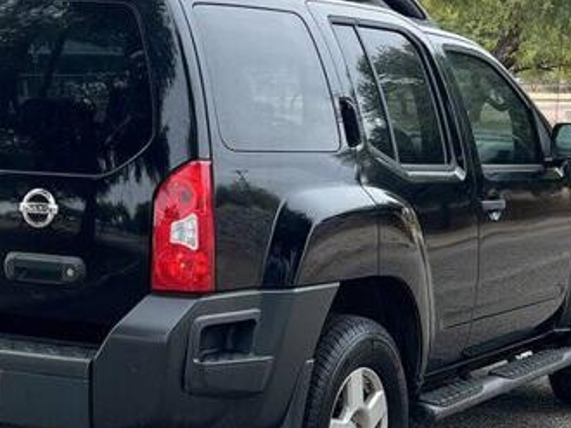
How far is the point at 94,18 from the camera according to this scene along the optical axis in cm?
409

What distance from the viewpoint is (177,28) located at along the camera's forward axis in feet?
13.1

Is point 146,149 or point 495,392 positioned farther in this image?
point 495,392

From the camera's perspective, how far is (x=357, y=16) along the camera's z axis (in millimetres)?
4953

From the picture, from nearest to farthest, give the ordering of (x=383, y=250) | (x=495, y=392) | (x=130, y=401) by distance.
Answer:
1. (x=130, y=401)
2. (x=383, y=250)
3. (x=495, y=392)

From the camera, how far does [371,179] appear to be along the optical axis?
4.62 m

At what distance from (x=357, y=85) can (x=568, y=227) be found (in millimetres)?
1797

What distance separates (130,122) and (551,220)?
261 centimetres

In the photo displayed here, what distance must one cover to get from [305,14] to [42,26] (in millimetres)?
965

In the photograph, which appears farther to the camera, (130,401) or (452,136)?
(452,136)

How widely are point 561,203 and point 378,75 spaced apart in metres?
1.52

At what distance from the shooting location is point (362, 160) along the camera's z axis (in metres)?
4.61

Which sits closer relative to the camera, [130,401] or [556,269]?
[130,401]

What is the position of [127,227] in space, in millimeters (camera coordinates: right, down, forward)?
(-476, 42, 3904)

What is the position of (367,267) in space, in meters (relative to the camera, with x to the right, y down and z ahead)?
(0.28, 0.18, 4.42)

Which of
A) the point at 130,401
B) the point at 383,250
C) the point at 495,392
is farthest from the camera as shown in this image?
the point at 495,392

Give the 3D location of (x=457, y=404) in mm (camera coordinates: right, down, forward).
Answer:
(661, 731, 5045)

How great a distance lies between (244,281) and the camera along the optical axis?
3974 mm

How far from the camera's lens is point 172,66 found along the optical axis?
156 inches

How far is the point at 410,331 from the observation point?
191 inches

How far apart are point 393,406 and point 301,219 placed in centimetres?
90

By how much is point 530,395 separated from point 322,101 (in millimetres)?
2904

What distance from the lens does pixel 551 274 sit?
19.7 ft
